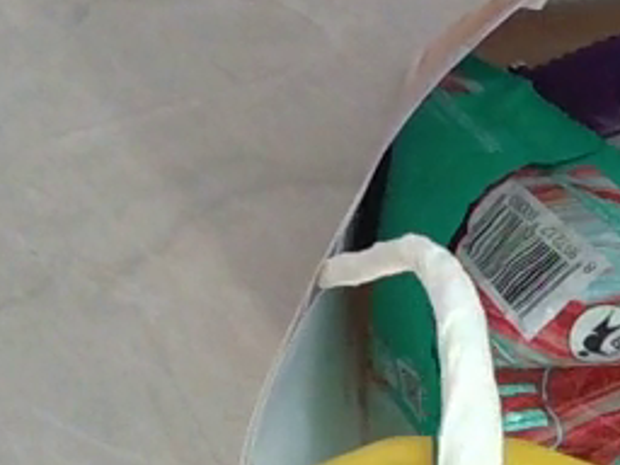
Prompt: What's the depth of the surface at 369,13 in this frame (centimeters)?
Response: 40.4 centimeters.

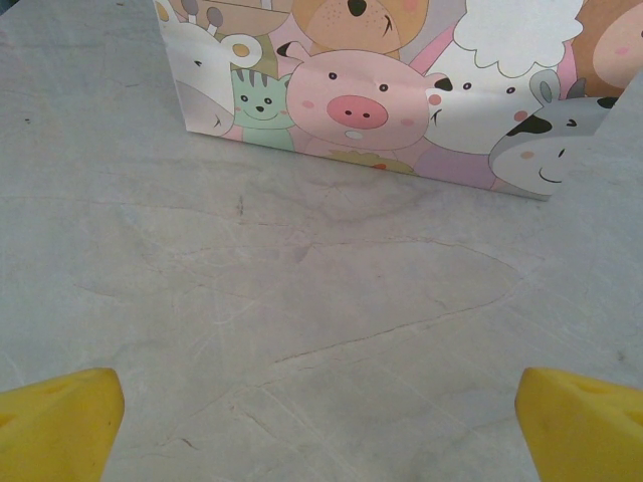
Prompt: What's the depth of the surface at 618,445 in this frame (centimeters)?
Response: 6.4 centimeters.

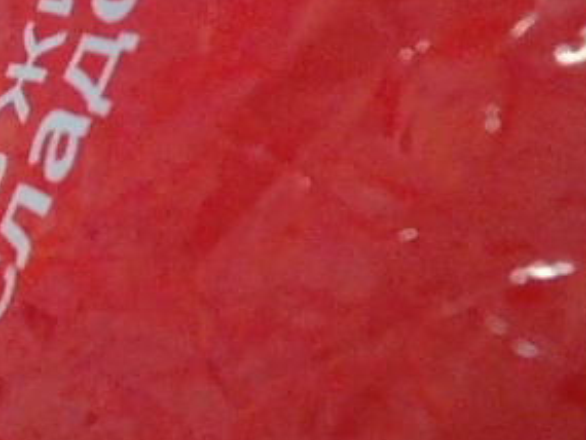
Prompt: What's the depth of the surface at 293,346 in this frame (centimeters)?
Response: 5.2 centimeters.

